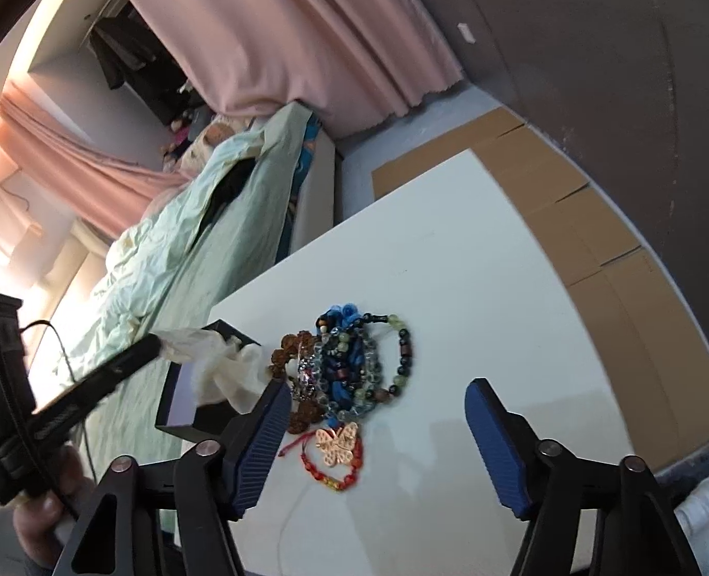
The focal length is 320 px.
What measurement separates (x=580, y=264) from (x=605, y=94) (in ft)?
1.282

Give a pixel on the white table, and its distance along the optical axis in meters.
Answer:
(475, 283), 0.217 meters

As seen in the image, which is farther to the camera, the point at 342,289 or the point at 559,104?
the point at 559,104

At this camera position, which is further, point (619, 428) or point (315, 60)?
point (315, 60)

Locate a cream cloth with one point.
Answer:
(221, 366)

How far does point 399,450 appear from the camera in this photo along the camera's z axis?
0.183 metres

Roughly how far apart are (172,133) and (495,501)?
307.0 cm

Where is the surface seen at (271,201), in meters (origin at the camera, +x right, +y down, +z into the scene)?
(-0.226, -0.234, 0.824)

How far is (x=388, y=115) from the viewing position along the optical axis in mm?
1605

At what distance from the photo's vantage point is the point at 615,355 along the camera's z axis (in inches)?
17.51

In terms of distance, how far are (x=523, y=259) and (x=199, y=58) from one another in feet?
5.807

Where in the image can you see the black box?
(185, 413)

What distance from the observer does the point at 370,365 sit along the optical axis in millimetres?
232

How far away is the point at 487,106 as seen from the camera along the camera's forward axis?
3.932ft

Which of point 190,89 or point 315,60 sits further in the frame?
point 190,89

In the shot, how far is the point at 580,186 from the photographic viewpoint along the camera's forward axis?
0.691 metres

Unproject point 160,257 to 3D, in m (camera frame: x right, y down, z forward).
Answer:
(-0.614, -0.103, 0.869)

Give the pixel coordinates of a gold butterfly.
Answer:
(338,444)

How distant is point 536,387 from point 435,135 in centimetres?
139.9

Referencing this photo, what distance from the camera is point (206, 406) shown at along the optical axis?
0.258 meters

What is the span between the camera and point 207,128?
1.648 metres
